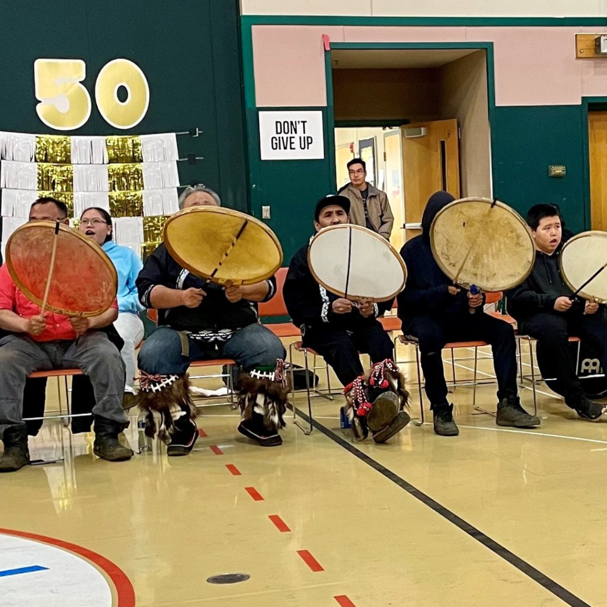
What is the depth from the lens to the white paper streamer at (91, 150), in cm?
798.0
